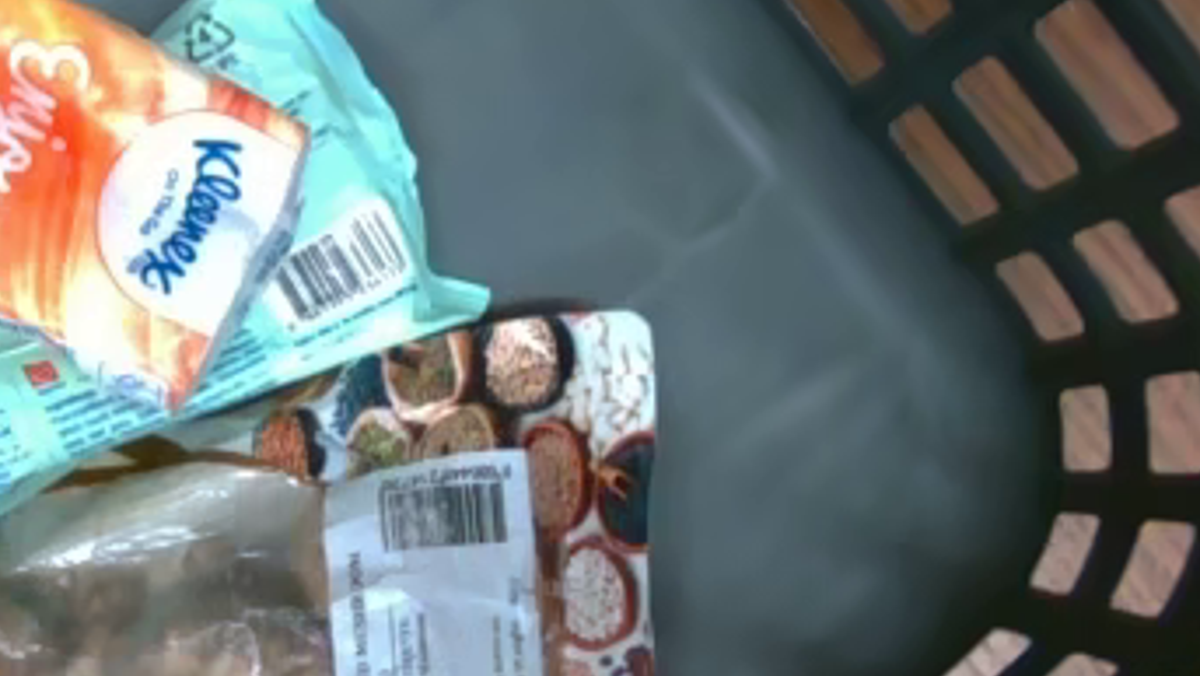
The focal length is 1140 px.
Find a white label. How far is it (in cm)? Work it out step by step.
Position in the image: (432, 534)
Edge pixels: (335, 598), (533, 581)
Size in the image = √((533 - 335)² + (598 - 581)²) = 199 px
Actual size ≈ 3.8 cm
Distance from the camera = focal length · actual size / size in the image = 1140 · 3.8 / 199 = 21.8 cm
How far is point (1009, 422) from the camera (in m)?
0.239
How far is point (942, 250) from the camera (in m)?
0.232
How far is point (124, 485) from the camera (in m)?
0.226
